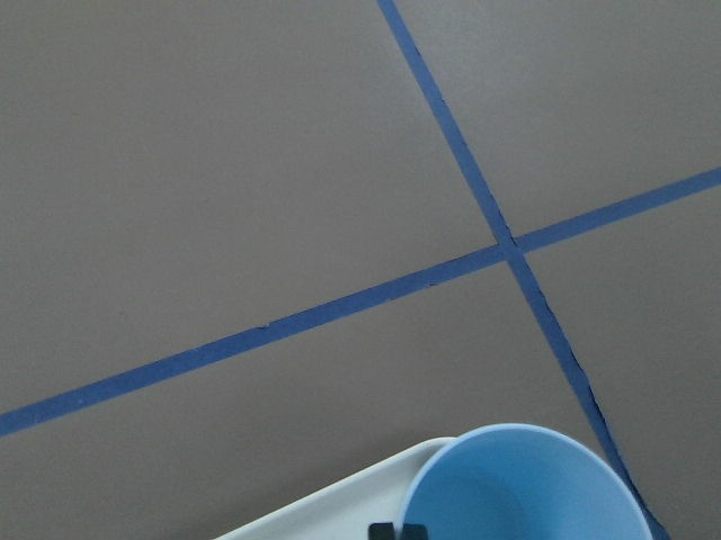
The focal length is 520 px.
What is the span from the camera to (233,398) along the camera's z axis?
0.244 meters

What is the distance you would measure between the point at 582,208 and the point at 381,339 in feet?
0.444

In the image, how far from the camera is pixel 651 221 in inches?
11.37

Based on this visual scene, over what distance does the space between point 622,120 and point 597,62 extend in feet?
0.145

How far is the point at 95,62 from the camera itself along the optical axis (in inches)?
12.06

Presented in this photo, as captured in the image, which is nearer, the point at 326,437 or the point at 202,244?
the point at 326,437

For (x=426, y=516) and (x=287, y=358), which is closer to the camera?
(x=426, y=516)

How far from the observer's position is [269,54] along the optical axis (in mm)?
315

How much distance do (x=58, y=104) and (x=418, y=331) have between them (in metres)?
0.238

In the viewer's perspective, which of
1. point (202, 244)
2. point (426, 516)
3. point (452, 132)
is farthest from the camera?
point (452, 132)

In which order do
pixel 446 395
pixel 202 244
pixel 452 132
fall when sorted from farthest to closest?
pixel 452 132
pixel 202 244
pixel 446 395

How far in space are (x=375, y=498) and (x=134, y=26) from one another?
0.987ft

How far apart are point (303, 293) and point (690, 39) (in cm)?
30.1

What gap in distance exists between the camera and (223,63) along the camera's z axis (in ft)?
1.020

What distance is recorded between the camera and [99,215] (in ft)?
0.894

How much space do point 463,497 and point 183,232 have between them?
0.612 ft

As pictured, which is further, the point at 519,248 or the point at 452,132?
the point at 452,132

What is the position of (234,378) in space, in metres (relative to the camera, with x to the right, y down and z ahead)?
(-0.059, 0.050, 0.247)

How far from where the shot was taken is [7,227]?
0.877ft

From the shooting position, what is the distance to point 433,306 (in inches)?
10.42

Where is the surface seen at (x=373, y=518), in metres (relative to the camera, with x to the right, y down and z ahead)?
(0.005, 0.106, 0.226)

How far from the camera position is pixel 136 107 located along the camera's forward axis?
0.297 m

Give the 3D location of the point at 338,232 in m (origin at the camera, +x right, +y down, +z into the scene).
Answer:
(-0.012, -0.022, 0.276)
